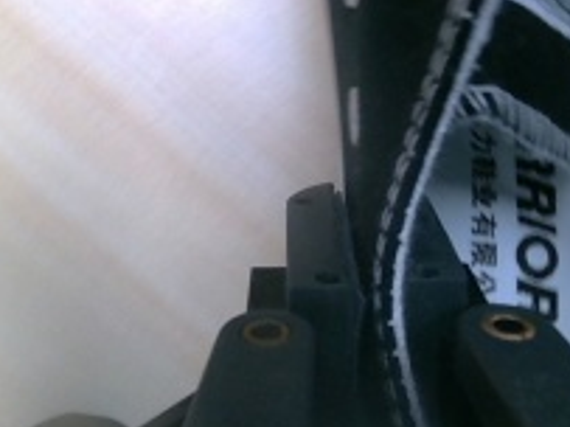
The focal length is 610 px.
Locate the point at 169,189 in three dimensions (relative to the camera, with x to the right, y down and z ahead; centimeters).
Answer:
(-2.7, -0.6, 14.2)

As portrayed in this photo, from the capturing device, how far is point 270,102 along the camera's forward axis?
143 mm

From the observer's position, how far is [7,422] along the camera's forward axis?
14.1 cm

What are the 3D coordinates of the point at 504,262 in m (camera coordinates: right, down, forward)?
(0.047, 0.010, 0.129)

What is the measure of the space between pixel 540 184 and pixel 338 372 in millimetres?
77

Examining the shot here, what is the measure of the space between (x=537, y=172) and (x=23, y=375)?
0.124 metres

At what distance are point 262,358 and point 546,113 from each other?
9.3cm

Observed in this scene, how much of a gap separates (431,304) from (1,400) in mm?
108

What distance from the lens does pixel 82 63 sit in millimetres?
142

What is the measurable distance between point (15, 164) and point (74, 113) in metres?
0.018

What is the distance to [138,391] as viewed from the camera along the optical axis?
0.463 feet

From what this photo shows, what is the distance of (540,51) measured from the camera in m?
0.139

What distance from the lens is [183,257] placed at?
0.142 meters

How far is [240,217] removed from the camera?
0.142 meters

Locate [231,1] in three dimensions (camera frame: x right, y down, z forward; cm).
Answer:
(-1.3, -5.0, 14.3)

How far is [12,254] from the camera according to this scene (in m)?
0.141

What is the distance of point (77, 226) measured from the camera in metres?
0.142

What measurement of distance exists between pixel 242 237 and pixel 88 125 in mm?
44
